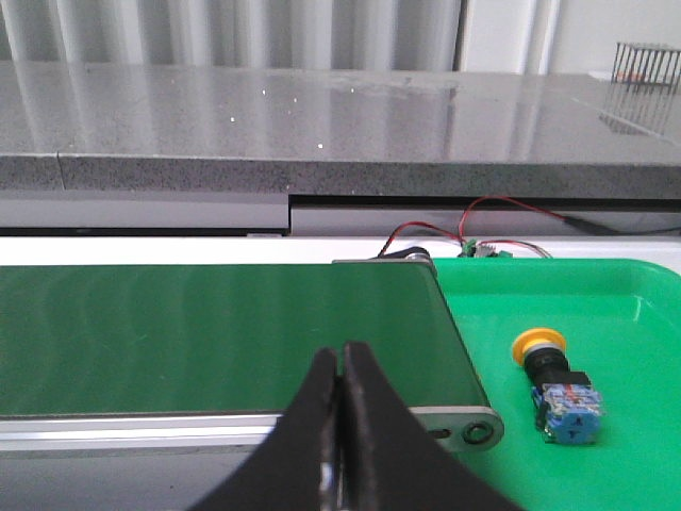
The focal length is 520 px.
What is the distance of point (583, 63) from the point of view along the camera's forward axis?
1135 millimetres

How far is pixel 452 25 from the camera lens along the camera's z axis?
43.22 inches

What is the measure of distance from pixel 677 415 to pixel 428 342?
0.186 meters

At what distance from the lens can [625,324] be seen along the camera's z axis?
0.445 m

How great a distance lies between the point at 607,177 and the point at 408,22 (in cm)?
67.3

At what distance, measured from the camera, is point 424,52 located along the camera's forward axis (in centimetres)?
112.0

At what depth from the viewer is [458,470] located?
68mm

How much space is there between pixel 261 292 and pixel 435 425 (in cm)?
15.0

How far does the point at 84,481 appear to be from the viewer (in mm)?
272

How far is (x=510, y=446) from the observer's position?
1.077 ft

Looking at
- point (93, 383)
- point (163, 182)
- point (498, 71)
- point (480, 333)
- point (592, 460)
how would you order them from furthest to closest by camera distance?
point (498, 71) > point (163, 182) > point (480, 333) > point (592, 460) > point (93, 383)

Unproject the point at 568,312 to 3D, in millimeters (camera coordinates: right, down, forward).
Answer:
(202, 60, 460)

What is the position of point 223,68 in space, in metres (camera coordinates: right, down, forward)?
(-0.227, -0.349, 1.055)

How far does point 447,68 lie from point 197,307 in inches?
37.78

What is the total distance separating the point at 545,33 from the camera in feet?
3.611

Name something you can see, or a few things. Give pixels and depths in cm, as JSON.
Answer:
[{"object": "green tray", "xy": [629, 318], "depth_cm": 45.3}, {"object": "belt", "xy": [213, 335], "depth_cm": 31.4}]

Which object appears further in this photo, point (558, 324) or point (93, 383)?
point (558, 324)

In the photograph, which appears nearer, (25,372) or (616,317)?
(25,372)
